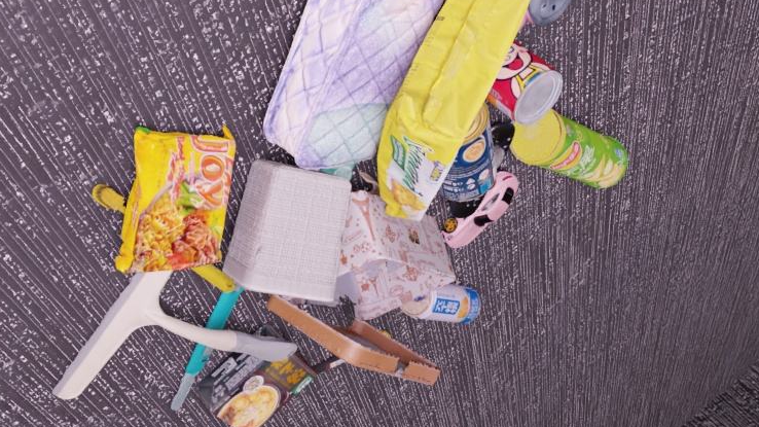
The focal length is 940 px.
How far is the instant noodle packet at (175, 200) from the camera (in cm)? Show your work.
Opposite edges: (182, 132), (162, 271)
True size across the line of sight ~ 12.1 cm
Apparent size = sqrt((182 - 162)**2 + (271 - 132)**2) = 140 px
Depth = focal length * true size / apparent size = 940 * 12.1 / 140 = 81.2 cm
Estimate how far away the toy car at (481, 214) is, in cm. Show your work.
Opposite edges: (446, 244), (517, 178)
True size across the line of sight ~ 12.3 cm
Apparent size = sqrt((517 - 446)**2 + (244 - 178)**2) = 97 px
Depth = focal length * true size / apparent size = 940 * 12.3 / 97 = 119.2 cm
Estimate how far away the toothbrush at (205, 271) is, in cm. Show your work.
Opposite edges: (93, 187), (236, 289)
True size across the line of sight ~ 15.8 cm
Apparent size = sqrt((236 - 93)**2 + (289 - 187)**2) = 176 px
Depth = focal length * true size / apparent size = 940 * 15.8 / 176 = 84.4 cm
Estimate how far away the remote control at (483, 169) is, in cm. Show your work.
Opposite edges: (497, 122), (453, 218)
True size across the line of sight ~ 12.6 cm
Apparent size = sqrt((497 - 453)**2 + (218 - 122)**2) = 106 px
Depth = focal length * true size / apparent size = 940 * 12.6 / 106 = 111.7 cm
